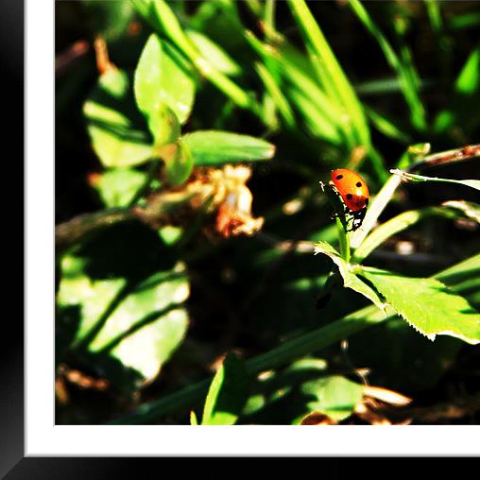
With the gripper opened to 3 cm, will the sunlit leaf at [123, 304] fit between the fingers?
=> Yes.
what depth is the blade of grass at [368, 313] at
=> 16.7 cm.
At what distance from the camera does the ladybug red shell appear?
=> 16.0 cm.
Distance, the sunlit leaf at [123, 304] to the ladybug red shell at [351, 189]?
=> 4.4 cm.
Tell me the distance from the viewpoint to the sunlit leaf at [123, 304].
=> 18.1 cm.
